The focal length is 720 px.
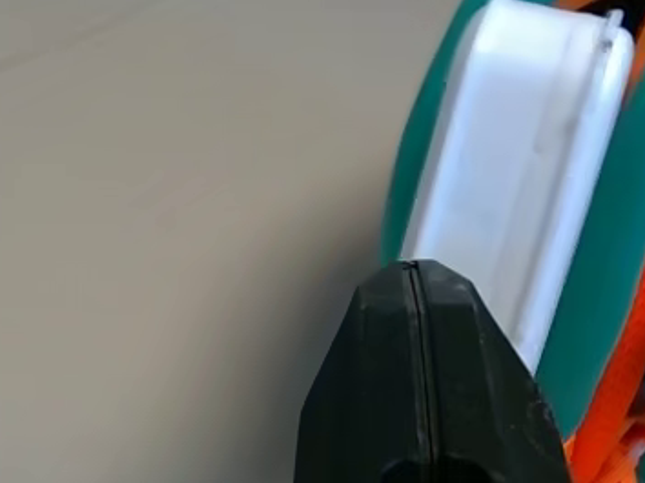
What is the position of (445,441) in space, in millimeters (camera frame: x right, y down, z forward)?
(13, 21, 75)

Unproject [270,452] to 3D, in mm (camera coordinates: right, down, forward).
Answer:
(-21, 89, 304)

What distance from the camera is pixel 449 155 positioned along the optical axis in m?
0.144

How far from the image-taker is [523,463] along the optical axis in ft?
0.240

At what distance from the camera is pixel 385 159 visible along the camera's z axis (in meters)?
0.474

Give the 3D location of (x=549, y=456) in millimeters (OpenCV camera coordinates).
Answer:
(24, 23, 76)

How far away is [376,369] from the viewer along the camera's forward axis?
8.8 cm

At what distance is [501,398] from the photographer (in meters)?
0.082

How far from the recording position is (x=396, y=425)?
79 mm

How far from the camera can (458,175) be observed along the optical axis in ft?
0.473

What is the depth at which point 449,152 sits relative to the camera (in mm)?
145

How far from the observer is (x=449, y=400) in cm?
8.1
